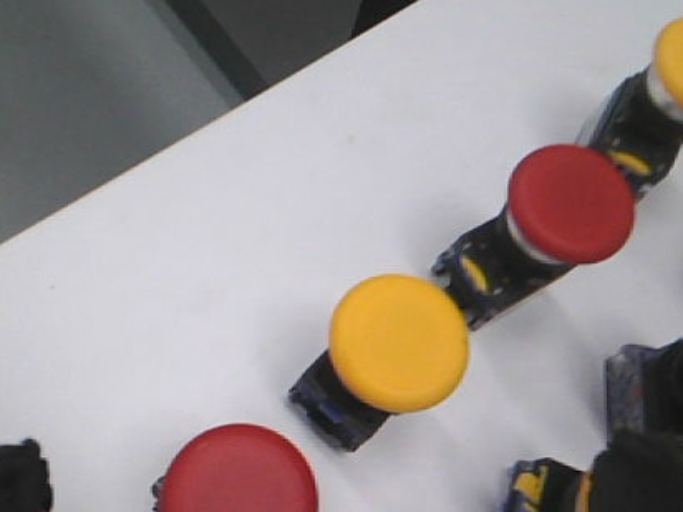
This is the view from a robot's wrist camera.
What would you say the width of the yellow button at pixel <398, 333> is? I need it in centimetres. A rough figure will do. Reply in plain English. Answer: The physical width of the yellow button at pixel <398, 333> comes out to 4 cm.
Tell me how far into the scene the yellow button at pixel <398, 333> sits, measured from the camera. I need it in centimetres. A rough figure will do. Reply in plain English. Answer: The distance between the lens and the yellow button at pixel <398, 333> is 21 cm.
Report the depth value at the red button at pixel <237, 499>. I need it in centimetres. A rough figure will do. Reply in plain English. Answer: The distance from the camera to the red button at pixel <237, 499> is 19 cm.
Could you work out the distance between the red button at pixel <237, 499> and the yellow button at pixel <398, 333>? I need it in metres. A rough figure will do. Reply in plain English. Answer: A straight line from the red button at pixel <237, 499> to the yellow button at pixel <398, 333> would be 0.06 m long.
